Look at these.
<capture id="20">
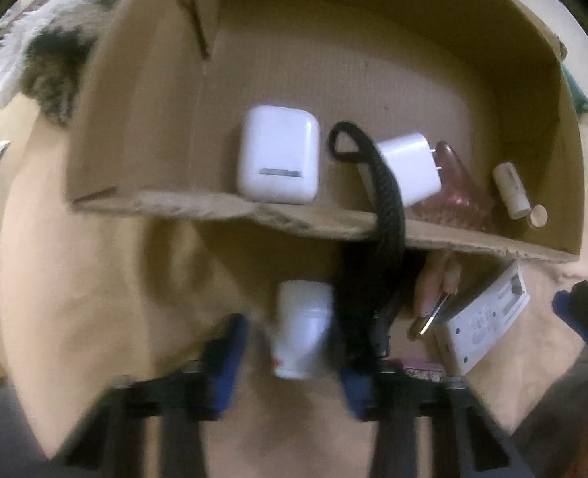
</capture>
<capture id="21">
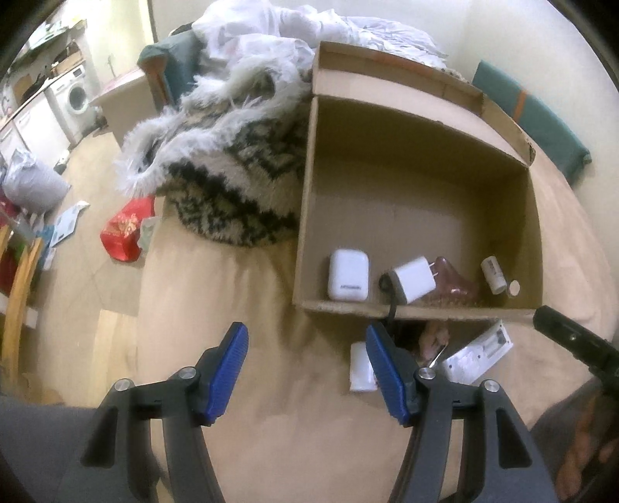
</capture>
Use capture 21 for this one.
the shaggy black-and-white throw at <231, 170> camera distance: 23.8 cm.
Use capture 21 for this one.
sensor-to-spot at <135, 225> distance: 75.5 cm.
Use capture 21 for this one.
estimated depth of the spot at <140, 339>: 21.7 cm.
